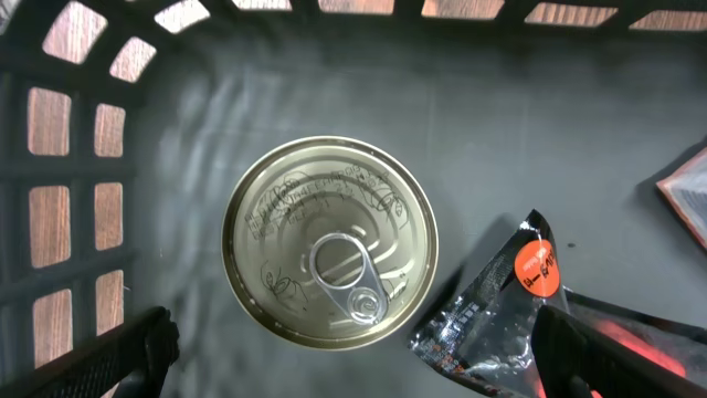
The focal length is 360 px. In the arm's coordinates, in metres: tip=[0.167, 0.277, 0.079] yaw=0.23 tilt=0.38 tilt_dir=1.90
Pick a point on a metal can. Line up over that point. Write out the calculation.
Metal can: at (329, 241)
Going straight down, the gripper lands at: (354, 288)
Gap right in the image ≈ -0.009 m
Gap up in the image ≈ 0.017 m
Image right, in the arm's axes = (cos(yaw), sin(yaw)) = (cos(0.23), sin(0.23)) = (0.974, 0.228)
Image up, in the arm's axes = (-sin(yaw), cos(yaw)) = (-0.228, 0.974)
Move = gap right × image right + gap up × image up = -0.009 × (0.974, 0.228) + 0.017 × (-0.228, 0.974) = (-0.013, 0.015) m
New position = tip + move = (0.167, 0.277) + (-0.013, 0.015) = (0.154, 0.292) m
Length of the move = √((-0.013)² + 0.015²) = 0.01985 m
Lined up before moving (within 0.02 m)? 0.01985 < 0.02, so yes
